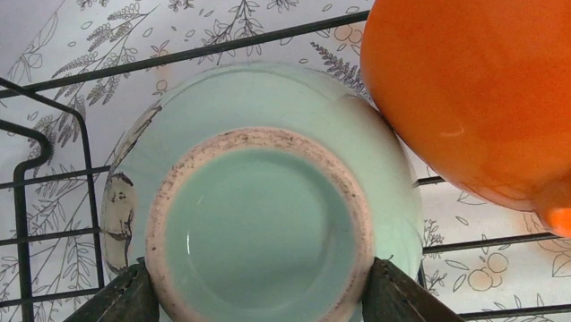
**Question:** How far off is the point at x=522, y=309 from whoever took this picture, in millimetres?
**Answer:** About 171 millimetres.

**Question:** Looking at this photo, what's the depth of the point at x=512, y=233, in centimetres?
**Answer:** About 17.4 centimetres.

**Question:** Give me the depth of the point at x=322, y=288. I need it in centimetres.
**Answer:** About 9.0 centimetres.

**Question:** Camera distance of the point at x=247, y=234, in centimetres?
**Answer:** About 9.1 centimetres.

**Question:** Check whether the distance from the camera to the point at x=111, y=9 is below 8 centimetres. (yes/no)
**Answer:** No.

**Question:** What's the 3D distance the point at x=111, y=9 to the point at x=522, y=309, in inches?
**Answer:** About 9.5 inches.

